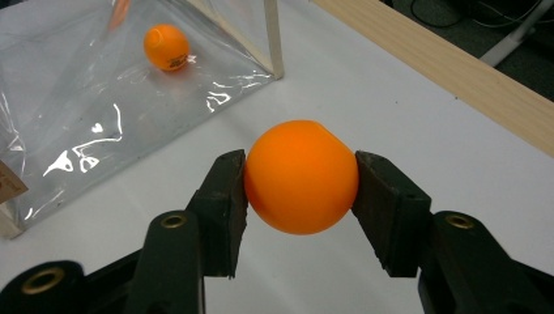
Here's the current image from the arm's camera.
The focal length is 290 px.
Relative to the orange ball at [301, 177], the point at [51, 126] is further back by 17 cm.
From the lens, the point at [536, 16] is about 116 cm away.
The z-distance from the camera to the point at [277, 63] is 26 cm.
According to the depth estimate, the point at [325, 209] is 8 cm from the camera.
